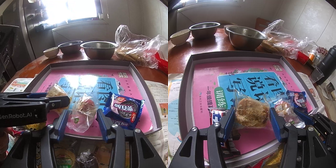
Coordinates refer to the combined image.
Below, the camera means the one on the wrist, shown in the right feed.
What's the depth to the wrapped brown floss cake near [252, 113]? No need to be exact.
100 mm.
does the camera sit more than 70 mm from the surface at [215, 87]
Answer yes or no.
Yes.
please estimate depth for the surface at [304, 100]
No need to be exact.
168 mm.
